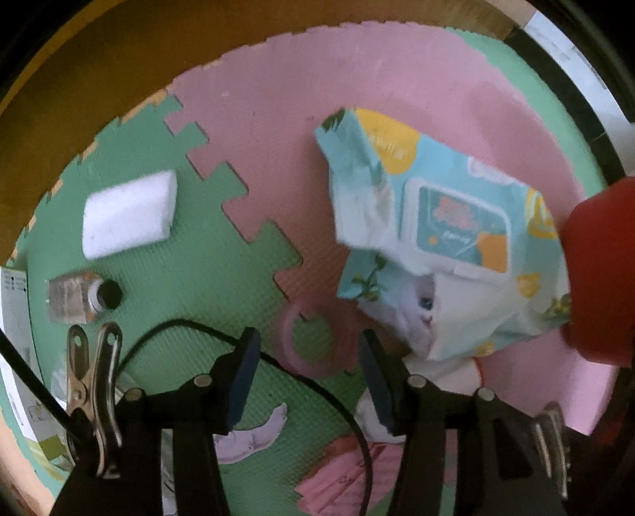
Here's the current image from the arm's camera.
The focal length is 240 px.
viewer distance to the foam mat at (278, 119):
16 cm
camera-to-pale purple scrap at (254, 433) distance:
13 cm
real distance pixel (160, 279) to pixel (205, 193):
6 cm
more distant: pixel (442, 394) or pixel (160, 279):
Pixel (160, 279)
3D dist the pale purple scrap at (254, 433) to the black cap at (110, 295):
13 cm
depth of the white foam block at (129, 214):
12 cm
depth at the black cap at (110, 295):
12 cm
